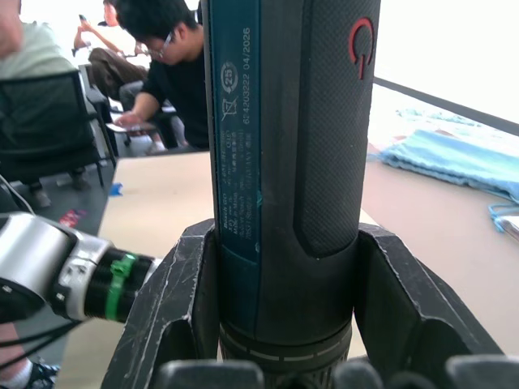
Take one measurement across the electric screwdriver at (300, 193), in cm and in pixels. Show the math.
Physical size ≈ 3.3 cm
Edge pixels: (214, 193), (361, 193)
Size in the image = 361 - 214 = 147 px
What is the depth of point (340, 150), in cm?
6.5
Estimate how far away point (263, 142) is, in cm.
6.3
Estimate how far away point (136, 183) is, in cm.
55.9
